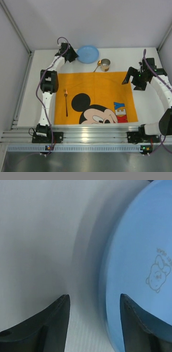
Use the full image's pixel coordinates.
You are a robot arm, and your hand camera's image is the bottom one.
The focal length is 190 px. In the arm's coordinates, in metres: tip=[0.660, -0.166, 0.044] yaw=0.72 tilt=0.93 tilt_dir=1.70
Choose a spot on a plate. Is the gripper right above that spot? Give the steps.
Plate: at (166, 260)
Spot straight below the gripper: (84, 295)
Gap right in the image ≈ 0.104 m
Gap up in the image ≈ 0.026 m
Image right, in the arm's axes = (cos(yaw), sin(yaw)) = (cos(0.72), sin(0.72)) = (0.752, 0.659)
Image up, in the arm's axes = (-sin(yaw), cos(yaw)) = (-0.659, 0.752)
Move = gap right × image right + gap up × image up = 0.104 × (0.752, 0.659) + 0.026 × (-0.659, 0.752) = (0.061, 0.088) m
Goal = tip + move = (0.660, -0.166) + (0.061, 0.088) = (0.721, -0.078) m
Length of the move = √(0.061² + 0.088²) = 0.107 m
Lined up (within 0.02 m)? 0.107 ≥ 0.02, so no
